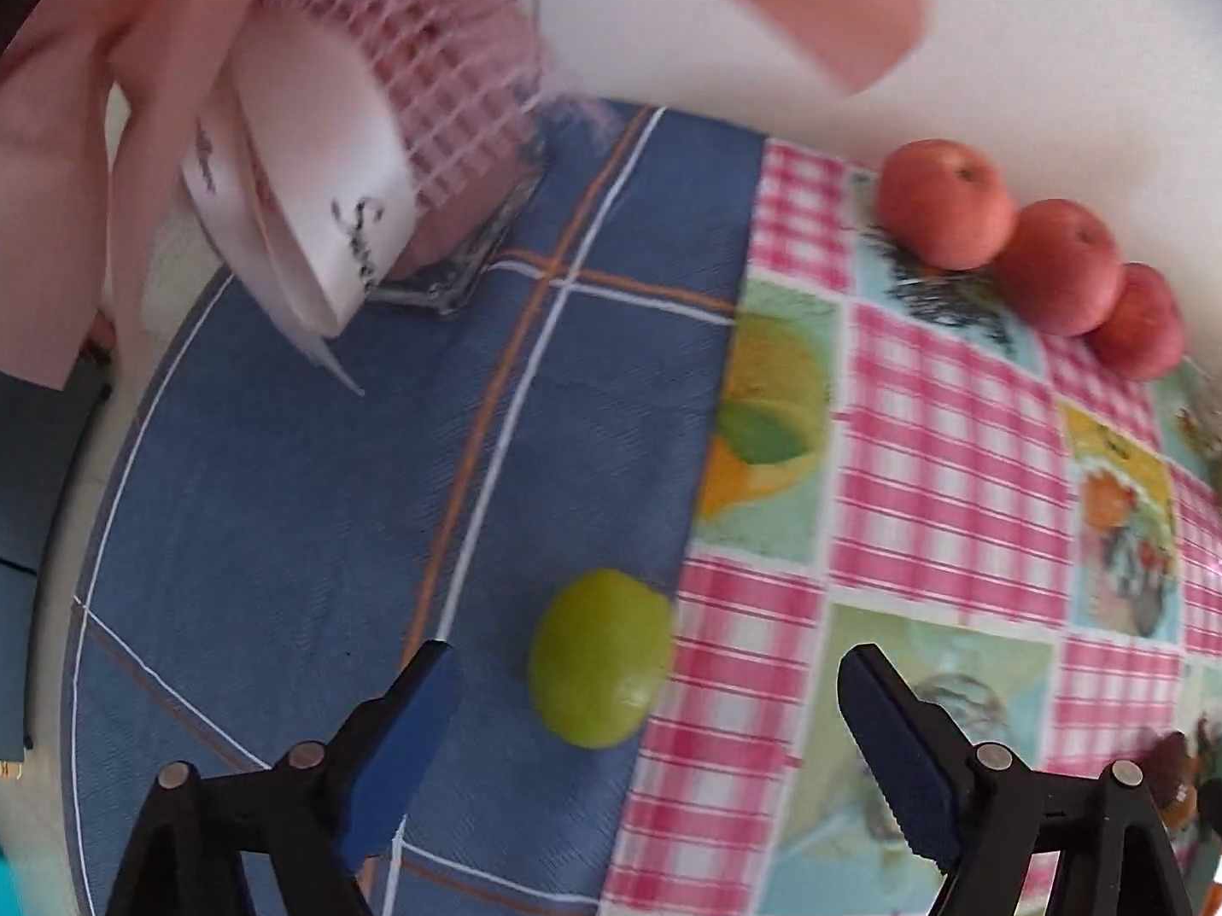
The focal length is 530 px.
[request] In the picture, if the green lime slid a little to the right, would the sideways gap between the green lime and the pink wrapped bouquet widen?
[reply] yes
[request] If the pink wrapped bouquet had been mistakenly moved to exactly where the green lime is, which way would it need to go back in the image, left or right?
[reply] left
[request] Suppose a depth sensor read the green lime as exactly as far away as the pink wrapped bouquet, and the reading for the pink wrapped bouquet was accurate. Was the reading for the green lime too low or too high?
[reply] too low
